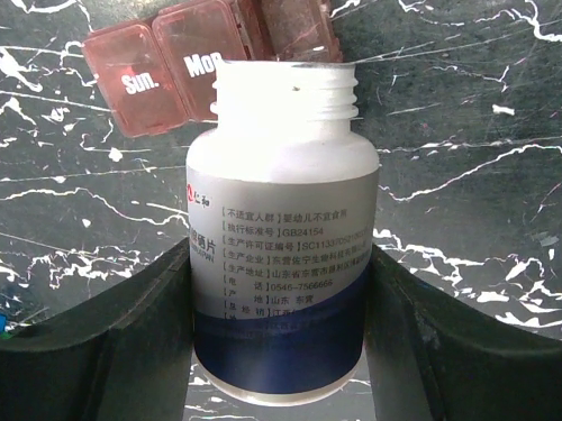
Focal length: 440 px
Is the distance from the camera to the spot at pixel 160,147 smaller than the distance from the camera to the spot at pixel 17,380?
No

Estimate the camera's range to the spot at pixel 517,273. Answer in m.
0.208

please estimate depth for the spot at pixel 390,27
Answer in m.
0.154

